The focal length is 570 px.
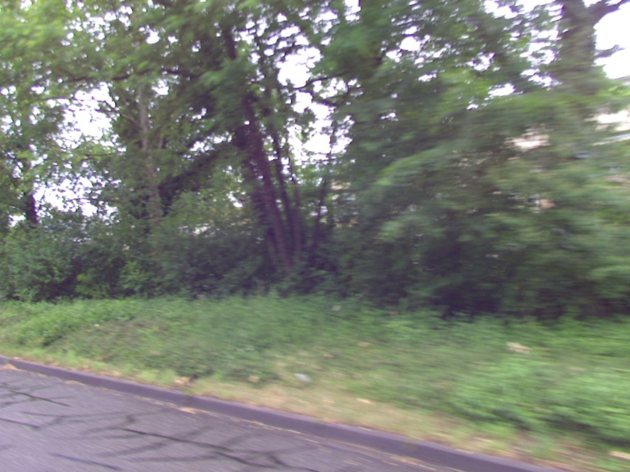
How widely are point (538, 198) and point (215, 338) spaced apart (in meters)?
4.96

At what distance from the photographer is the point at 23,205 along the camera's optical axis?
1755 cm

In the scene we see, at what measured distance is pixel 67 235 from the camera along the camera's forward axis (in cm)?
1715

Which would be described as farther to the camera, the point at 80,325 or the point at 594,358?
the point at 80,325

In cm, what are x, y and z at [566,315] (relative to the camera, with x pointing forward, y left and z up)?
(870, -372, -116)

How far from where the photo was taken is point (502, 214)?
729 cm

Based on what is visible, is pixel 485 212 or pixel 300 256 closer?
pixel 485 212

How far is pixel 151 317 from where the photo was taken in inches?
419

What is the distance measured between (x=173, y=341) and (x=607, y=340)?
5.97 meters

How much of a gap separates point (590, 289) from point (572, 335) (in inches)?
29.5

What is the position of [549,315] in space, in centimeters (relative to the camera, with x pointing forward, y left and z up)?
(848, -338, -114)

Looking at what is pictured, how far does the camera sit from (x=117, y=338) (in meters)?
9.36

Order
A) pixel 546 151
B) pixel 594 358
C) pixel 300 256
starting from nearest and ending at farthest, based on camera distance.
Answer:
pixel 594 358 → pixel 546 151 → pixel 300 256

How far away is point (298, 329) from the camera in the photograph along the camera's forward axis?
8.12 metres

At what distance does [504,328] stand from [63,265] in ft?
41.8

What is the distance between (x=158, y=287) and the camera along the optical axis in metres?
15.2

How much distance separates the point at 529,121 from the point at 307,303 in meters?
4.58

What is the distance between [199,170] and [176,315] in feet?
41.8

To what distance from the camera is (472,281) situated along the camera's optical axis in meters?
8.41

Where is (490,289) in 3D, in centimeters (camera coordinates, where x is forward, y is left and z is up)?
(819, -246, -74)

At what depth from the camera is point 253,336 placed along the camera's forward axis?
7880 millimetres

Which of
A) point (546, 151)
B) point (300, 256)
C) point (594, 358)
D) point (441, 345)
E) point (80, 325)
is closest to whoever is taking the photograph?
point (594, 358)

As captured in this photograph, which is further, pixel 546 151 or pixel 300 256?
pixel 300 256
